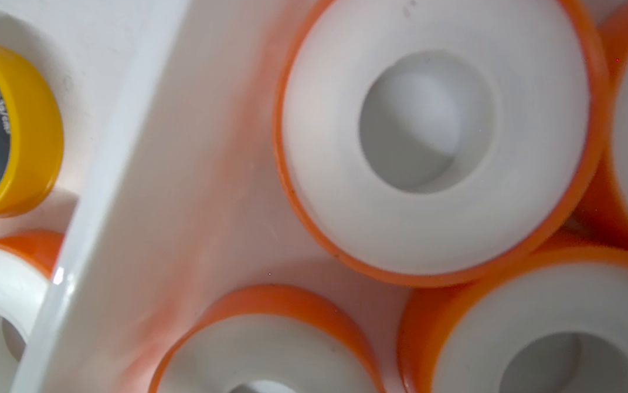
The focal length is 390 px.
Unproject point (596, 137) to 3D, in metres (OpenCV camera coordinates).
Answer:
(0.059, -0.011, 0.098)

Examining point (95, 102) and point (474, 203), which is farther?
point (95, 102)

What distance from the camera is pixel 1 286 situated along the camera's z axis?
10.4cm

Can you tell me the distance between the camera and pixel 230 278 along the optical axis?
5.04 inches

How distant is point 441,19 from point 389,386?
0.10 meters

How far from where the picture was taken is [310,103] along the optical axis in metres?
0.10

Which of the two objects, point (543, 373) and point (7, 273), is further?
point (543, 373)

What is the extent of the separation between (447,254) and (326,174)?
34 mm

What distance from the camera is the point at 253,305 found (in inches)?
4.36

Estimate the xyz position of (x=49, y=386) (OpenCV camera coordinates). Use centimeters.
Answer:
(-5.2, 3.5, 6.8)

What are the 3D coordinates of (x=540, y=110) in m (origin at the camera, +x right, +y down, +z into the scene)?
(0.049, -0.017, 0.100)

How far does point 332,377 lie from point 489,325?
0.04m

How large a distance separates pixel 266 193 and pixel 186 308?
4.7 cm

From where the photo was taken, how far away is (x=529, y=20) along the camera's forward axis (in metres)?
0.10

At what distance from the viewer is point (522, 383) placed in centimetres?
12.6

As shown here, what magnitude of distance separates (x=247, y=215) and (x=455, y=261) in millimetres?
62

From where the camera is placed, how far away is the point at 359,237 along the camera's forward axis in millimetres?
101

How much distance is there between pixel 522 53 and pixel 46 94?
135 millimetres

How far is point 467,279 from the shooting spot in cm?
10.0

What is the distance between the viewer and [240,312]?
10.6cm

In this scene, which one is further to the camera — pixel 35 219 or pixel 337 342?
pixel 35 219
